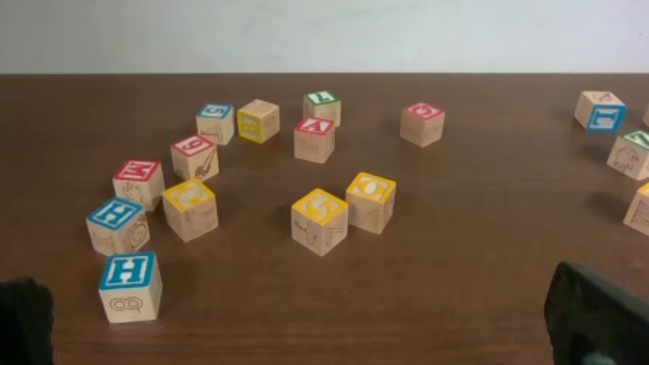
Suppose a hand passes sideways just in front of the lens, blocking the cube at (130,282) later than the yellow block at (317,205). From which side, left or right, did it enter?
Answer:
right
Measured horizontally, which is nearer the right border of the photo: the yellow block at (317,205) or the cube at (130,282)?
Answer:
the yellow block
